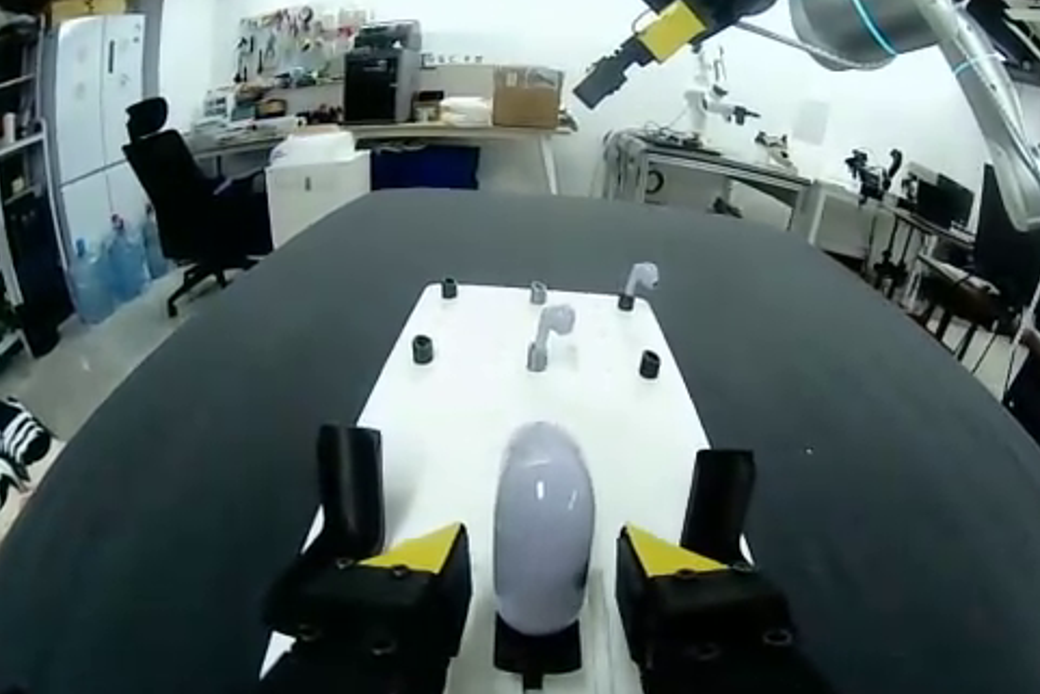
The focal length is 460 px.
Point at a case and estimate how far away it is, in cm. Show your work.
Pixel: (545, 506)
Opposite edges: (494, 527), (594, 534)
Apparent span = sqrt((594 - 494)^2 + (534 - 527)^2) = 100 px
Actual span: about 2.3 cm
Depth = focal length * actual span / apparent span = 460 * 2.3 / 100 = 10.6 cm
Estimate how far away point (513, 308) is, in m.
0.299
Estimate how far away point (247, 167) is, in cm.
266.7
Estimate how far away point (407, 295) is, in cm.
32.1
